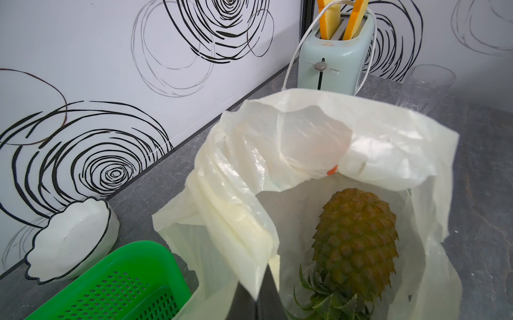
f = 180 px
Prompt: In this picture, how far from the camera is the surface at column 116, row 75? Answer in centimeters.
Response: In this image, the depth of the surface at column 116, row 75 is roughly 36.3 cm.

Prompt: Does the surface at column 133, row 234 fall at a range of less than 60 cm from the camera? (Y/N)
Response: Y.

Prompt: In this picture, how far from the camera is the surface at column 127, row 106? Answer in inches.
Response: From the viewpoint of this photo, the surface at column 127, row 106 is 15.8 in away.

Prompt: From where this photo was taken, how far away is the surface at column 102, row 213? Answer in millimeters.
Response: In this image, the depth of the surface at column 102, row 213 is roughly 370 mm.

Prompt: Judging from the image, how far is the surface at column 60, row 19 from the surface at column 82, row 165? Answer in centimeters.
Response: The vector from the surface at column 60, row 19 to the surface at column 82, row 165 has a length of 25.0 cm.

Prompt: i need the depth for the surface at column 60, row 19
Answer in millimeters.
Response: The camera sees the surface at column 60, row 19 at a depth of 282 mm.

